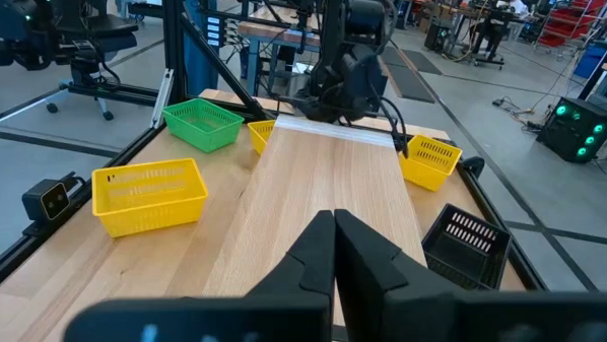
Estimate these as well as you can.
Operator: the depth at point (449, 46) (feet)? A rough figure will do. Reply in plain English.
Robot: About 18 feet.
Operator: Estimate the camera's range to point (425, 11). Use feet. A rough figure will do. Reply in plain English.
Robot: Point (425, 11) sits about 20 feet away.
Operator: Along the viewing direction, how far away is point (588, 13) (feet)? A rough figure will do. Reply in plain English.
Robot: Depth: 16 feet.
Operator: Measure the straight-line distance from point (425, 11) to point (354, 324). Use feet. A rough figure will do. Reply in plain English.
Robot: Just about 23 feet.
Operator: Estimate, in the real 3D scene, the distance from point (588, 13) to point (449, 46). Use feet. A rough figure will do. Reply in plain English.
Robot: Straight line: 6 feet.
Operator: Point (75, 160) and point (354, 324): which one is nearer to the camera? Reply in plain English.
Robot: It's point (354, 324).
